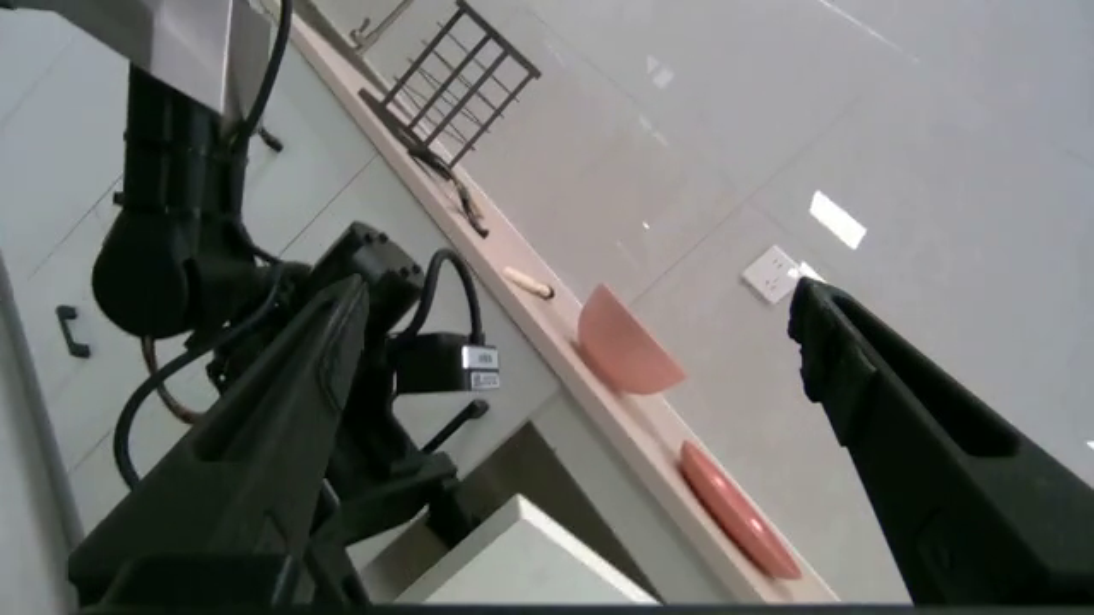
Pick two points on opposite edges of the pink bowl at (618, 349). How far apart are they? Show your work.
Physical span ≈ 12.2 cm
Endpoints: (581, 309), (657, 392)
Span in pixels = √((657 - 581)² + (392 - 309)²) = 113 px
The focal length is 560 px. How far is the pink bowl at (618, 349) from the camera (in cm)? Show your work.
Depth = focal length · physical span / span in pixels = 560 · 12.2 / 113 = 60.5 cm
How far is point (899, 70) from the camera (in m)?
1.052
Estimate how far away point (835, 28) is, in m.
1.120
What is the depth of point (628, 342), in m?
0.574
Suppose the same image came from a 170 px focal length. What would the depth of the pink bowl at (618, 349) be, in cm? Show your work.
Depth = focal length · physical span / span in pixels = 170 · 12.2 / 113 = 18.4 cm
